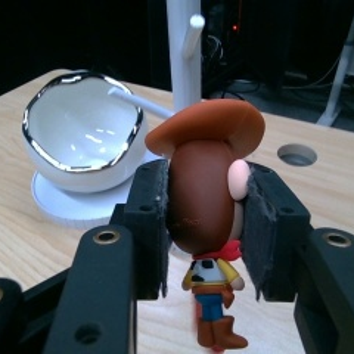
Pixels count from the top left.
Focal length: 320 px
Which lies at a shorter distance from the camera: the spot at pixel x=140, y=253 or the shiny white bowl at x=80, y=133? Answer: The spot at pixel x=140, y=253
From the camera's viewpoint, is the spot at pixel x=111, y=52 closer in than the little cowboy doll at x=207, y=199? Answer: No
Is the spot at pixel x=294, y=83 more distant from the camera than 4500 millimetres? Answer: No
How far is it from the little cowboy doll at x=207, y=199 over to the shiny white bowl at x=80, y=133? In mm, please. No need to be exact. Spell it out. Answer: Three hundred thirty-two millimetres
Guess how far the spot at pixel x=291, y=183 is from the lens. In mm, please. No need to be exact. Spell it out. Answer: Three hundred seventy-eight millimetres
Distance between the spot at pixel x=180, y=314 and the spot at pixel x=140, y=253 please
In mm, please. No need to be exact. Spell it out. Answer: Two hundred eleven millimetres
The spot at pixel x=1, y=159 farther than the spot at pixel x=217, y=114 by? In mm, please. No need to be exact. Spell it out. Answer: Three hundred fifty-eight millimetres
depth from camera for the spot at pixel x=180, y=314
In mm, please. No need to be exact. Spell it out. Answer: Two hundred sixty-five millimetres
